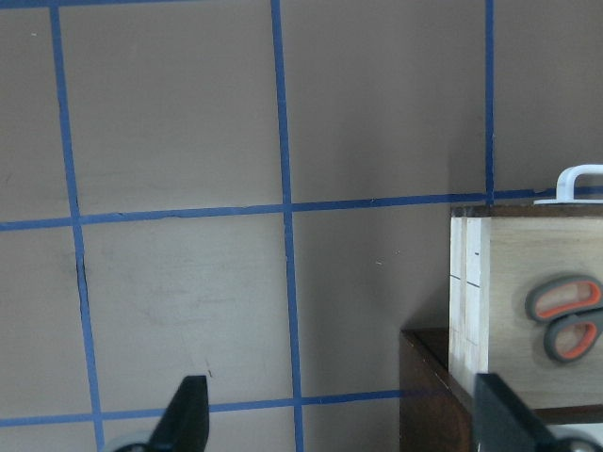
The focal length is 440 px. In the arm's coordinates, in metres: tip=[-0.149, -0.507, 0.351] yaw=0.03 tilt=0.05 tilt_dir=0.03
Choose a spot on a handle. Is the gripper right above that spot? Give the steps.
Handle: pixel (568, 176)
Where the gripper would land: (300, 244)
Error right in the image ≈ 0.222 m
Error up in the image ≈ 0.075 m
Image right, in the arm's axes = (cos(yaw), sin(yaw)) = (cos(0.03), sin(0.03)) = (1.000, 0.030)
Image up, in the arm's axes = (-sin(yaw), cos(yaw)) = (-0.030, 1.000)
Move = error right × image right + error up × image up = 0.222 × (1.000, 0.030) + 0.075 × (-0.030, 1.000) = (0.220, 0.082) m
Target = tip + move = (-0.149, -0.507) + (0.220, 0.082) = (0.071, -0.425) m
Distance to move = √(0.220² + 0.082²) = 0.235 m
Lined up (within 0.02 m)? 0.235 ≥ 0.02, so no
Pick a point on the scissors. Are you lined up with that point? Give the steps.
Scissors: pixel (568, 301)
Where the gripper would land: (300, 244)
Error right in the image ≈ 0.242 m
Error up in the image ≈ -0.039 m
Image right, in the arm's axes = (cos(yaw), sin(yaw)) = (cos(0.03), sin(0.03)) = (1.000, 0.030)
Image up, in the arm's axes = (-sin(yaw), cos(yaw)) = (-0.030, 1.000)
Move = error right × image right + error up × image up = 0.242 × (1.000, 0.030) + (-0.039) × (-0.030, 1.000) = (0.243, -0.032) m
Target = tip + move = (-0.149, -0.507) + (0.243, -0.032) = (0.094, -0.539) m
Distance to move = √(0.243² + (-0.032)²) = 0.245 m
Lined up (within 0.02 m)? 0.245 ≥ 0.02, so no
